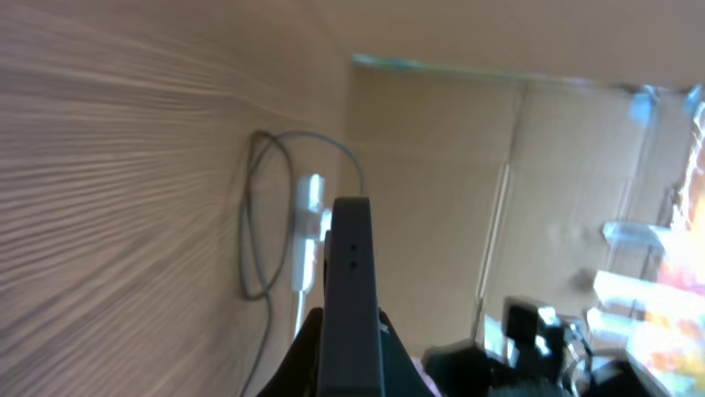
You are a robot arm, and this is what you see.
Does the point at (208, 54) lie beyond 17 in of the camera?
no
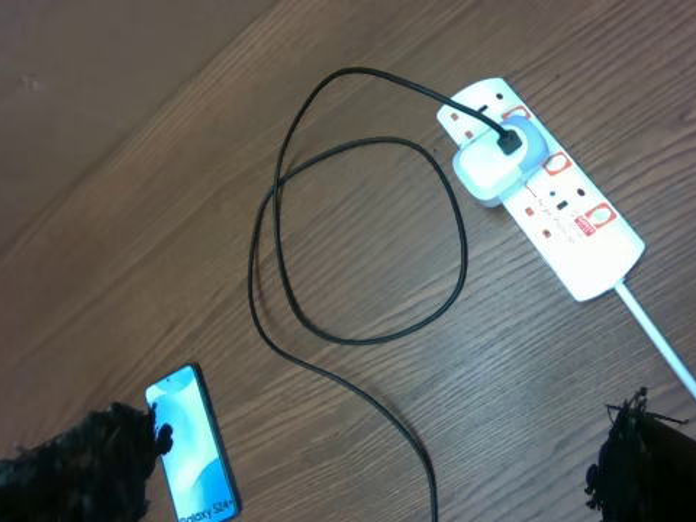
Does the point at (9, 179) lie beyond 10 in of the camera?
yes
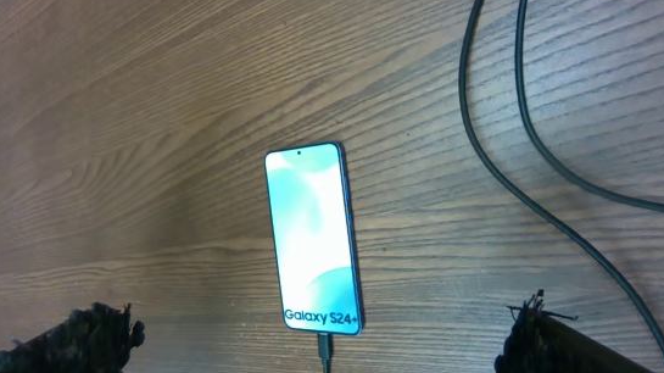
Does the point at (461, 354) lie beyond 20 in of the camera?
no
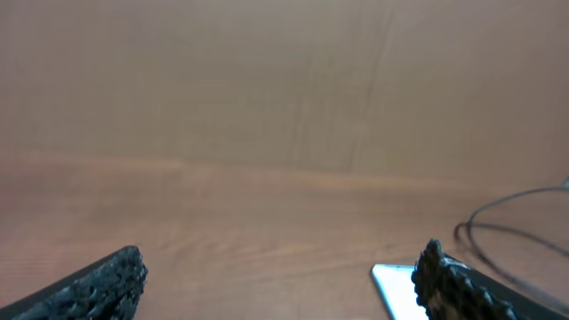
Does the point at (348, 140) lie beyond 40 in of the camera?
no
